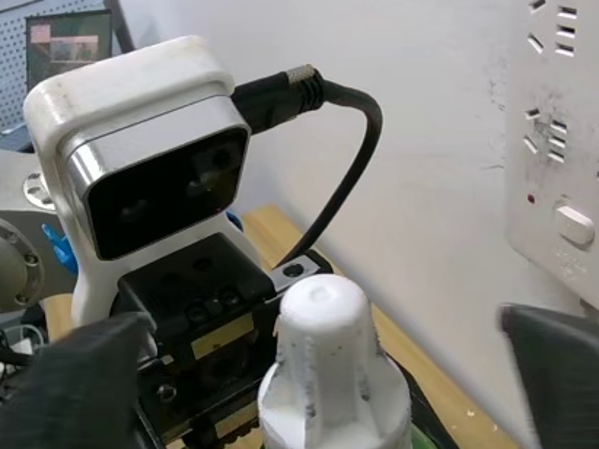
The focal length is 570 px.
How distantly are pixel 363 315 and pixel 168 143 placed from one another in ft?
0.21

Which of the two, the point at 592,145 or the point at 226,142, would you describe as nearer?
the point at 226,142

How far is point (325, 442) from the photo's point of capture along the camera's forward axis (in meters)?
0.10

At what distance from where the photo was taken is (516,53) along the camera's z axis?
0.838ft

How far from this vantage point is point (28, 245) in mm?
230

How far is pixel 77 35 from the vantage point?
934 millimetres

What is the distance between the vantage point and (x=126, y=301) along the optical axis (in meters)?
0.17

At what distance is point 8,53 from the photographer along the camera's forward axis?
3.612ft

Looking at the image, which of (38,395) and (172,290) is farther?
(172,290)

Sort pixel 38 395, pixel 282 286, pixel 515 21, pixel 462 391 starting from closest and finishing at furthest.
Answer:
pixel 38 395 → pixel 282 286 → pixel 515 21 → pixel 462 391

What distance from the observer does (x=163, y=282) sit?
17.2 centimetres

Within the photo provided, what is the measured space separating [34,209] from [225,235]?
90 millimetres

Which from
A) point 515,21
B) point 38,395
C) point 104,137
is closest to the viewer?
point 38,395

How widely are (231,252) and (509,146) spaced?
0.17 meters

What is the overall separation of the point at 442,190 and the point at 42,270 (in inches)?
10.66

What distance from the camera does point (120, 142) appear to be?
131 mm

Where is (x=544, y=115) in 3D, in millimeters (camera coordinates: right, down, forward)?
(105, -46, 253)

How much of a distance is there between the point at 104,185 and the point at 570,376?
0.10m

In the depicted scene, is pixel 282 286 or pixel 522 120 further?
pixel 522 120

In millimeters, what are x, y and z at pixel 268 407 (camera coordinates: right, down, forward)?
(-6, 35, 108)

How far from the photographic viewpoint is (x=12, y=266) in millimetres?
232

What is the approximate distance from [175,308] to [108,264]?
25 mm

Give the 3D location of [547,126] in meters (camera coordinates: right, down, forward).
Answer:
(0.107, -0.042, 0.254)
